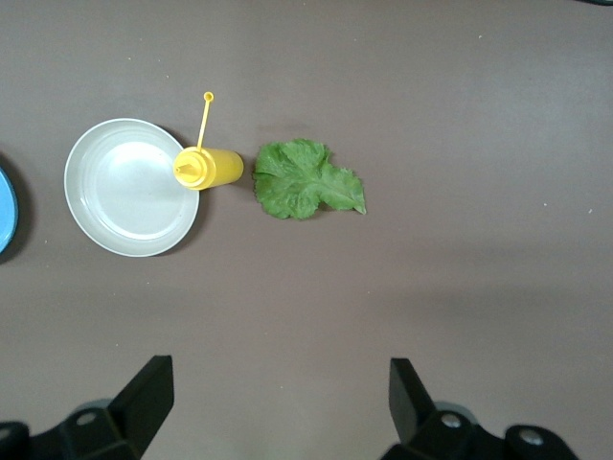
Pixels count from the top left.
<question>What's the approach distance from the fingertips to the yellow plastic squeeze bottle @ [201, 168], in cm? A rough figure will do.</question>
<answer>24 centimeters</answer>
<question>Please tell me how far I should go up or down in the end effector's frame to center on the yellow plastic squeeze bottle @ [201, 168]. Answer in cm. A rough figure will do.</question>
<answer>10 centimeters up</answer>
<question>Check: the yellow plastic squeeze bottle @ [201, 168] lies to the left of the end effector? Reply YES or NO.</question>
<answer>YES</answer>
